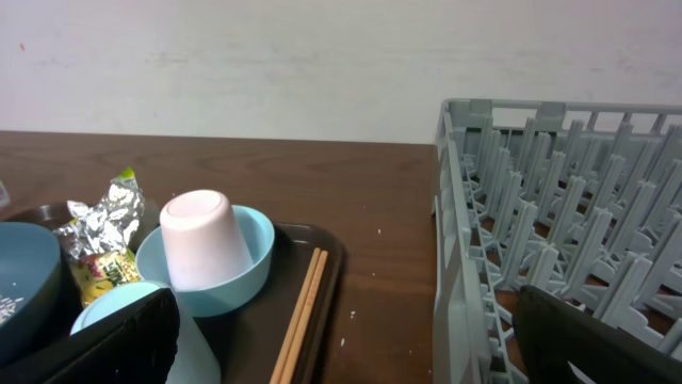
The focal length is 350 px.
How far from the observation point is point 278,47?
561mm

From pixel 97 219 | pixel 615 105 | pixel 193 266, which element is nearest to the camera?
pixel 193 266

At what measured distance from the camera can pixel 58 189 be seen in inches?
19.94

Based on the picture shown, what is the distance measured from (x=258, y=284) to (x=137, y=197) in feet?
0.523

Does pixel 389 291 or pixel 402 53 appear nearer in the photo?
pixel 389 291

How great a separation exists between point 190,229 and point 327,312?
0.132 meters

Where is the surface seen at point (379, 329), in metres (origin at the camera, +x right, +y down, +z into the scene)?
(0.035, 0.115, 0.287)

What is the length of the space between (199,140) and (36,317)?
43.9cm

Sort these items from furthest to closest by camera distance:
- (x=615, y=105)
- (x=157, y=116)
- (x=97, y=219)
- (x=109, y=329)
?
(x=157, y=116)
(x=615, y=105)
(x=97, y=219)
(x=109, y=329)

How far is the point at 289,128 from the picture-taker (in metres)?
0.629

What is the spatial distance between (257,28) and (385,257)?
42.0 cm

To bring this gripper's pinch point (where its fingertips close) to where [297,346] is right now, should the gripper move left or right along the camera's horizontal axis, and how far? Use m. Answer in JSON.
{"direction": "left", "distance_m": 0.030}

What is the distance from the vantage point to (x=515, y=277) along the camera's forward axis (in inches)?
11.96

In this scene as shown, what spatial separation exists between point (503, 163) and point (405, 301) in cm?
19.3

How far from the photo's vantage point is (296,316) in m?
0.289

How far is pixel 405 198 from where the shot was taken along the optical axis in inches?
18.10

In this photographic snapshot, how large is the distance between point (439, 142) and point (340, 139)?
216 millimetres

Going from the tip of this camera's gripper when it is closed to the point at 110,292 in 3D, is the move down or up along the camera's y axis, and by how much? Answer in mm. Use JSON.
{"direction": "down", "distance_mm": 28}

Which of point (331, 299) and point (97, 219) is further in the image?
point (97, 219)

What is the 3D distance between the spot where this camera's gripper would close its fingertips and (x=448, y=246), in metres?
0.185

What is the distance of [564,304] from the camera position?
7.9 cm

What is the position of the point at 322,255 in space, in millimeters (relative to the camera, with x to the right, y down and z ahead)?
(-16, 66, 353)

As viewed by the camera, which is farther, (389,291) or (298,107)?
(298,107)

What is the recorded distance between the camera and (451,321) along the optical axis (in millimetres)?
212

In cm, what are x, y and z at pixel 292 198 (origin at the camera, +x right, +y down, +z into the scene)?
(-6.1, 1.1, 46.8)

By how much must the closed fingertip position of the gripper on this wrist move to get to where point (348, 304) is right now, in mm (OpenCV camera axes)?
(10, 67, 215)

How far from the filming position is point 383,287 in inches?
12.86
